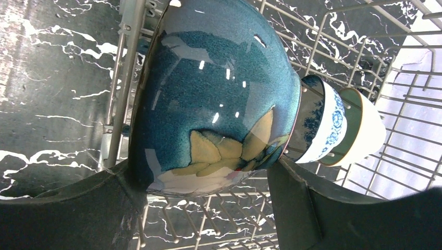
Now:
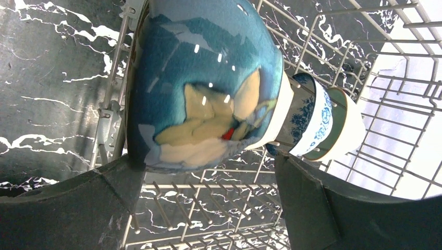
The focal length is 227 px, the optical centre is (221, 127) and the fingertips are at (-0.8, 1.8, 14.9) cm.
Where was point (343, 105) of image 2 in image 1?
[359, 106]
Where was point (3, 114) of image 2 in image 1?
[20, 133]
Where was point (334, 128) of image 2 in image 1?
[350, 131]
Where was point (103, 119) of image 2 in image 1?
[107, 135]
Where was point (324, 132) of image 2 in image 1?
[336, 137]
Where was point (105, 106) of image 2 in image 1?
[107, 122]
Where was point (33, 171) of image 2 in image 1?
[50, 184]
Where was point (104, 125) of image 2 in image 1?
[107, 140]
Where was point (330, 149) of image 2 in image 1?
[347, 153]
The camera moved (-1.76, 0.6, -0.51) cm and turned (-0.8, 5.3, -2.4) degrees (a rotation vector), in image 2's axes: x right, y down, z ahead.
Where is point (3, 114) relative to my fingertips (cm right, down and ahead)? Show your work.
In image 1: (20, 133)
Lens distortion: small
Without the rotation = (20, 133) rotated by (0.8, -5.3, 2.4) degrees = (-21, 121)
Shift in x = -21 - 3 = -24 px
Pixels from centre = -21 - 221 = -242 px
Depth = (focal length * move right - pixels from centre * move ahead) / shift = (227 * (-1.76) - (-242) * (-0.51)) / (-24) = (-399.52 - 123.42) / (-24) = -522.94 / (-24) = 21.8 cm
Right of the camera: about -21.3 cm
Down from the camera: about -1.2 cm
Offset = (right, down, depth) - fingertips = (-21.3, -1.2, 21.8) - (-0.8, 1.8, 14.9) = (-20.5, -3.0, 6.9) cm
Would closing now pinch that exact spot? no
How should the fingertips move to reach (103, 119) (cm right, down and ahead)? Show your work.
In image 1: (107, 135)
Lens distortion: small
Without the rotation = (107, 135) rotated by (0.8, -5.3, 2.4) degrees = (79, 127)
Shift in x = 79 - 103 = -24 px
Pixels from centre = 79 - 221 = -142 px
Depth = (focal length * move right - pixels from centre * move ahead) / shift = (227 * (-1.76) - (-142) * (-0.51)) / (-24) = (-399.52 - 72.42) / (-24) = -471.94 / (-24) = 19.7 cm
Right of the camera = (x - centre x) * depth / focal length = (103 - 221) * 19.7 / 227 = -10.2 cm
Down from the camera = (y - centre y) * depth / focal length = (119 - 127) * 19.7 / 227 = -0.7 cm
Offset = (right, down, depth) - fingertips = (-10.2, -0.7, 19.7) - (-0.8, 1.8, 14.9) = (-9.4, -2.5, 4.8) cm
Would closing now pinch that exact spot? no
